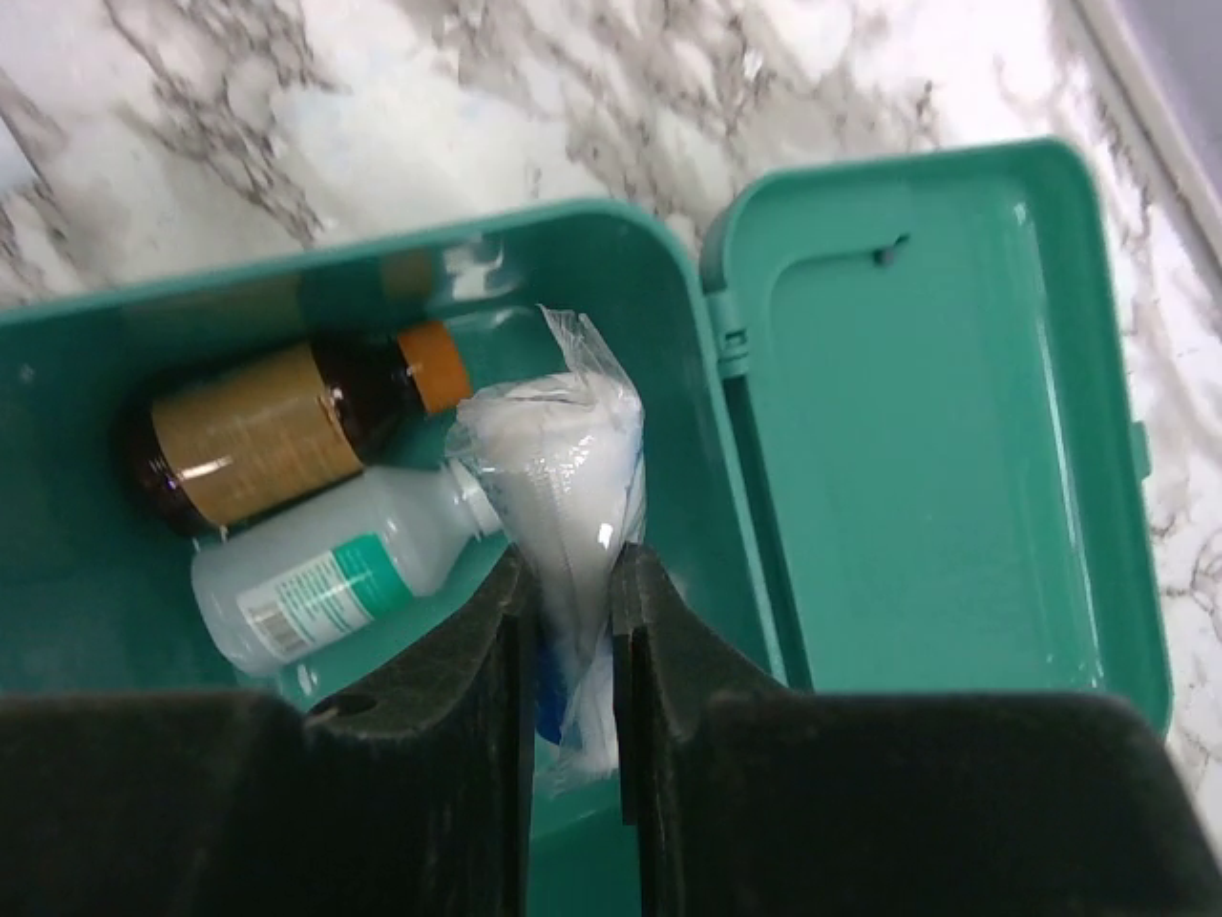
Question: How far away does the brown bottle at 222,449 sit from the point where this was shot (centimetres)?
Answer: The range from the camera to the brown bottle at 222,449 is 21.6 centimetres.

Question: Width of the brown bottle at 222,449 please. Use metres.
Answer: Edge to edge, the brown bottle at 222,449 spans 0.042 metres.

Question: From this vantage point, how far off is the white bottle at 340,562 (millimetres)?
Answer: The white bottle at 340,562 has a depth from the camera of 225 millimetres.

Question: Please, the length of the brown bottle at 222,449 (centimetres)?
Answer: The longest side of the brown bottle at 222,449 is approximately 9.9 centimetres.

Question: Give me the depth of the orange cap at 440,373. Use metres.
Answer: The distance from the camera to the orange cap at 440,373 is 0.239 metres.

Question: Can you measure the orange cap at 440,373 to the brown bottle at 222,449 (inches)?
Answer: The direct distance between the orange cap at 440,373 and the brown bottle at 222,449 works out to 2.6 inches.

